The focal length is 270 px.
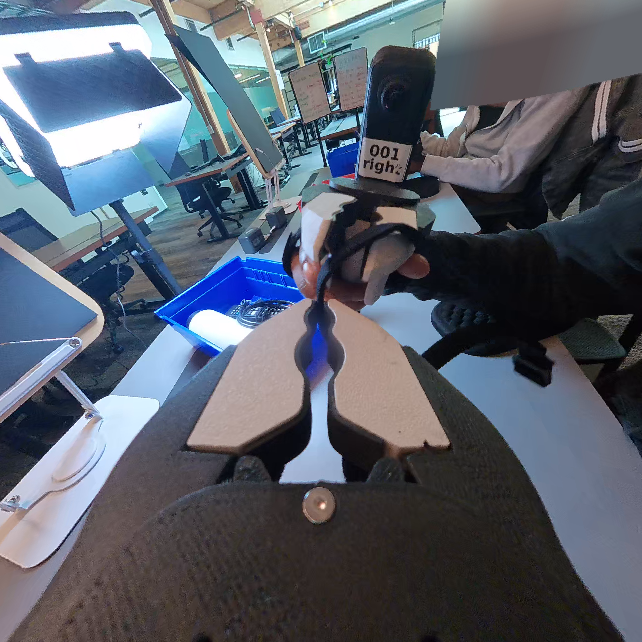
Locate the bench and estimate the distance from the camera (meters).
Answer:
[521,434], 0.288 meters

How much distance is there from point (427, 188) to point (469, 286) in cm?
66.9

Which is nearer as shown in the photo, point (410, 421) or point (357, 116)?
point (410, 421)

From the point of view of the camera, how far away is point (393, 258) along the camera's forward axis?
0.454 ft

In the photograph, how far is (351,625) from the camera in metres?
0.04

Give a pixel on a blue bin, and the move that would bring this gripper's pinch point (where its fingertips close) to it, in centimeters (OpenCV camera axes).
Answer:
(215, 295), offset (-23.1, -4.7, 44.6)

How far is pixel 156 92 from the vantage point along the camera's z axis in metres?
0.37

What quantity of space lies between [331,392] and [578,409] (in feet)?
1.17

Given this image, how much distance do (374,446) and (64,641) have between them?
0.186ft

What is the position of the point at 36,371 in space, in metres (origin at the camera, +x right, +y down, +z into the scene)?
(-0.346, 0.062, 0.328)

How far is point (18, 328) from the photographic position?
13.49 inches

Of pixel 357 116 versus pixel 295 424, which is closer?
pixel 295 424

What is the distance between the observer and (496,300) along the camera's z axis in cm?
33.3

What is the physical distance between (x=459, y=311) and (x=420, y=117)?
29.4 centimetres

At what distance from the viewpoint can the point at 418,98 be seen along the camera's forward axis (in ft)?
0.61

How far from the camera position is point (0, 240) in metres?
0.36

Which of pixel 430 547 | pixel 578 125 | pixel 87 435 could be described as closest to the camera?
pixel 430 547

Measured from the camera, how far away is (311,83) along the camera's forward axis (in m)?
1.99

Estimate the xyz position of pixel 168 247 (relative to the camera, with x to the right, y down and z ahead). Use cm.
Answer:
(-213.4, -101.9, 375.8)

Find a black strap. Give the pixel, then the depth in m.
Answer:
(322,283), 0.129 m
